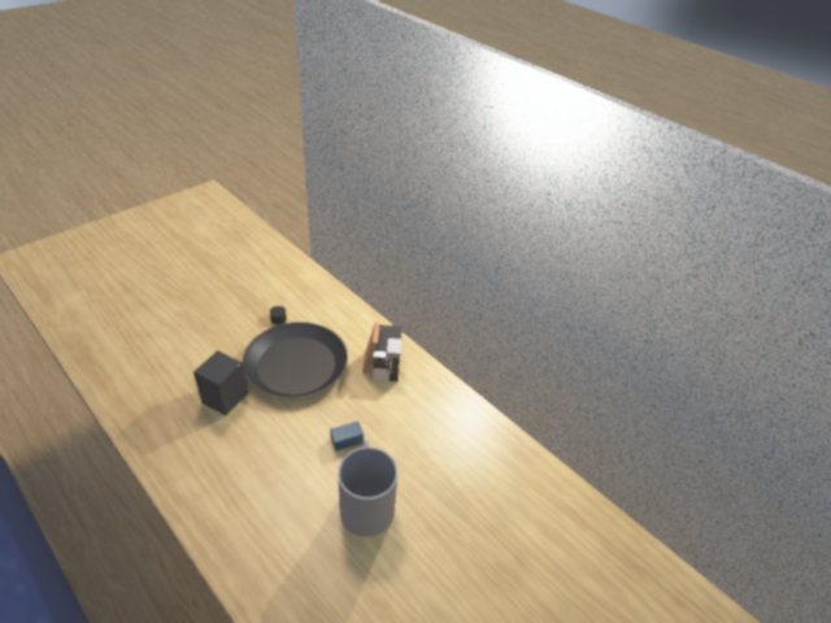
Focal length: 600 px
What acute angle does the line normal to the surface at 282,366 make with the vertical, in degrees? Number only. 0
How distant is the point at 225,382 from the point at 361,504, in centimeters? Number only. 32.8
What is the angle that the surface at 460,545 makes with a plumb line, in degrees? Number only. 90
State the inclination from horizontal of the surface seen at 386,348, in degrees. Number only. 0
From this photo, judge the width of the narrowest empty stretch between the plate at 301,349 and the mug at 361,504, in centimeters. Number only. 16.2
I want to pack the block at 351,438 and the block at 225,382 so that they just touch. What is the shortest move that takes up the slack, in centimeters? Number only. 17.8
